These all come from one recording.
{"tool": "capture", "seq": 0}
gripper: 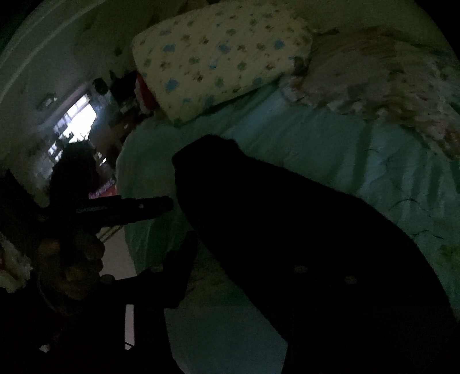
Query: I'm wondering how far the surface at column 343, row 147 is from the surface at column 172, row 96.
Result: ~37.8 cm.
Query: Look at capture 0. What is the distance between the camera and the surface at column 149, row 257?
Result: ~24.3 cm.
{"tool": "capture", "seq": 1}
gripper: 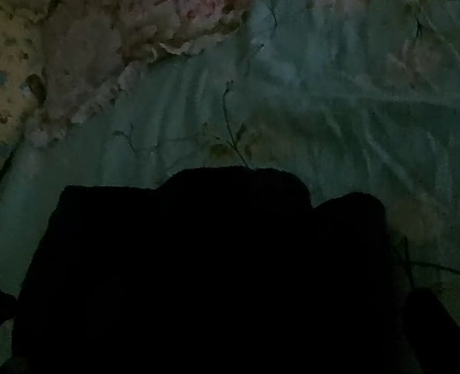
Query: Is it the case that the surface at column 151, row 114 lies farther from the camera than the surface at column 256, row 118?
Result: Yes.
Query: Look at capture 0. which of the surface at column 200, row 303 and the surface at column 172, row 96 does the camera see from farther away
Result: The surface at column 172, row 96.
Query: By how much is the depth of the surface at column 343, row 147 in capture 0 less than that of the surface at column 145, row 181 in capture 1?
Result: 10.1 cm.
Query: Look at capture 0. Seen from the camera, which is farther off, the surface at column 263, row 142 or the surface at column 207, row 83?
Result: The surface at column 207, row 83.
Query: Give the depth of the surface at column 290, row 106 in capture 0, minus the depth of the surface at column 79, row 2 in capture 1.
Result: -15.8 cm.
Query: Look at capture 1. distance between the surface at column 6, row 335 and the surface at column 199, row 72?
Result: ~38.4 cm.
